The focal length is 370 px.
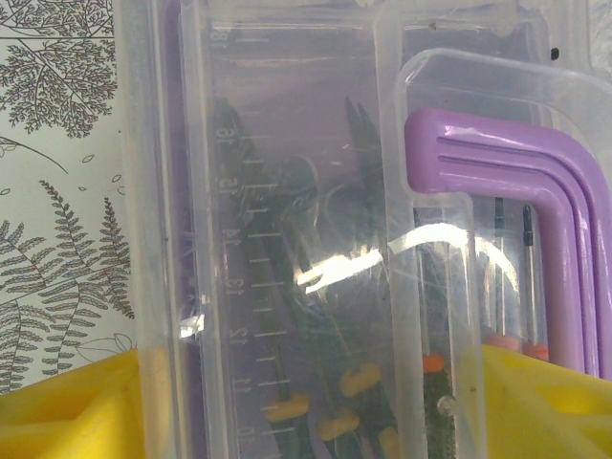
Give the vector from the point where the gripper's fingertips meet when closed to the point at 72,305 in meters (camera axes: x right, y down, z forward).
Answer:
(-0.114, 0.001, 0.081)

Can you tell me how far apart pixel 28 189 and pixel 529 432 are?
206mm

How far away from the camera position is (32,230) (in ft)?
0.56

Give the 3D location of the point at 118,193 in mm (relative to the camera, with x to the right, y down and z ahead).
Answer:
(-93, -18, 181)

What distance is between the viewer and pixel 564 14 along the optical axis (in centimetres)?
28.0

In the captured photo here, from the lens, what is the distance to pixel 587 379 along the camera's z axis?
0.07 m

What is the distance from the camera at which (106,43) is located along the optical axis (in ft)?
0.59

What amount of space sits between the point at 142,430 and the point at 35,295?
0.424 ft

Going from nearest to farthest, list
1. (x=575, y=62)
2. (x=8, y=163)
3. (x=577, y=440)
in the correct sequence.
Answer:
(x=577, y=440) → (x=8, y=163) → (x=575, y=62)

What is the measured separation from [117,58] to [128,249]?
93 mm

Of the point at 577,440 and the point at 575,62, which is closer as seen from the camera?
the point at 577,440

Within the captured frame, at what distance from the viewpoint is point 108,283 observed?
0.589 ft

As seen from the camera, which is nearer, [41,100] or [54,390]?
[54,390]

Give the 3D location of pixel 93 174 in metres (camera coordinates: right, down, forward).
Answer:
(-0.104, -0.027, 0.178)

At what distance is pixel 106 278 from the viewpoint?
0.18 m

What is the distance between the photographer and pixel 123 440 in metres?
0.07

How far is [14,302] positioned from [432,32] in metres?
0.28

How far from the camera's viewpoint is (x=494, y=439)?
7.7 centimetres

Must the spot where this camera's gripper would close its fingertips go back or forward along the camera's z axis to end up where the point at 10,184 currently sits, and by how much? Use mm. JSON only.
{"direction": "forward", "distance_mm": 74}

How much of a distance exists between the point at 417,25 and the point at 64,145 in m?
0.22

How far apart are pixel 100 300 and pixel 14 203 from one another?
5.8 centimetres

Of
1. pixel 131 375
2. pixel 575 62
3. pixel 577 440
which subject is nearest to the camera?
pixel 577 440

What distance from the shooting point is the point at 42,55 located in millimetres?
172

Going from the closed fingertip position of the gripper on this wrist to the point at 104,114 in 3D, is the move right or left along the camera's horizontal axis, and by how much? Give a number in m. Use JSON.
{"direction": "left", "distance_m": 0.101}

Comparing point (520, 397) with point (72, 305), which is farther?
point (72, 305)

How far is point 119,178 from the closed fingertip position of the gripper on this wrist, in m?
0.14

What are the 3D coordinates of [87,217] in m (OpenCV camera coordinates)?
(-0.106, -0.006, 0.177)
